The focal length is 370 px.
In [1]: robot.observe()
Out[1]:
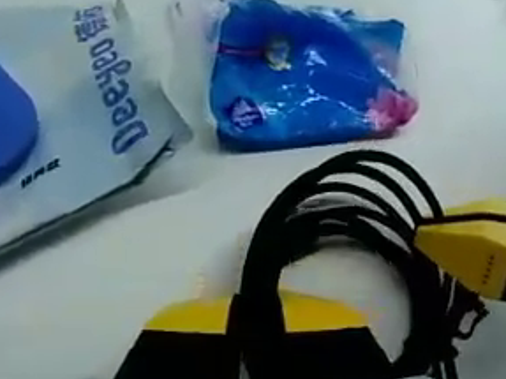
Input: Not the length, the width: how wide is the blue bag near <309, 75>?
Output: Just about 0.073 m.
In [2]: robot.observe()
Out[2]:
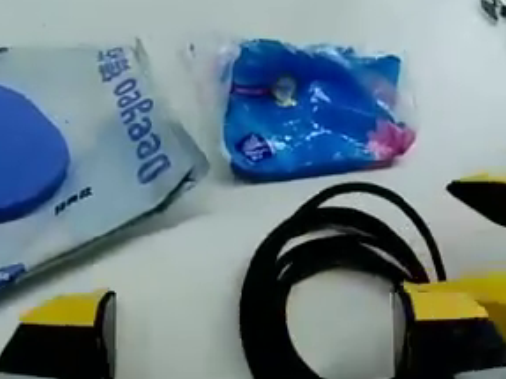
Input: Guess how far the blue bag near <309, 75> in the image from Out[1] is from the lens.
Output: I'd estimate 0.202 m.
